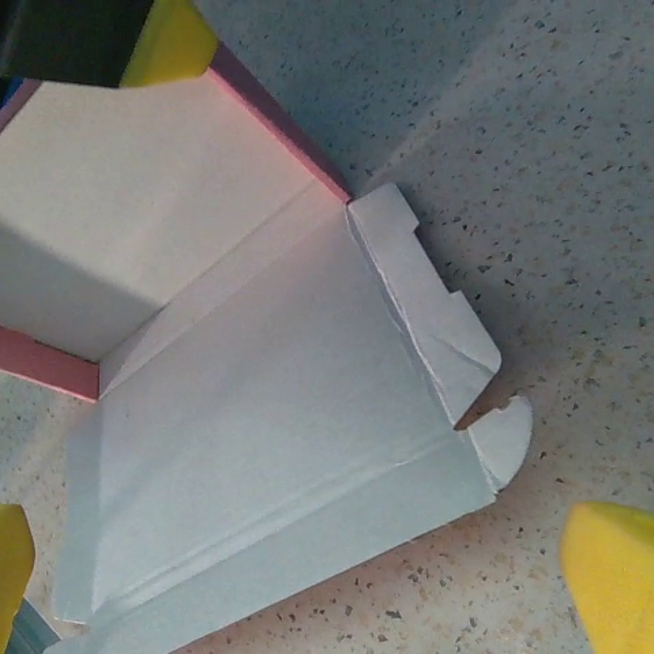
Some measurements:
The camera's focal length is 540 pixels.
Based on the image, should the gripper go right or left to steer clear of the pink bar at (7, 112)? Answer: Right.
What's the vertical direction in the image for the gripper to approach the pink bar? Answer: Up.
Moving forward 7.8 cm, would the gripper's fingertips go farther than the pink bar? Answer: Nope.
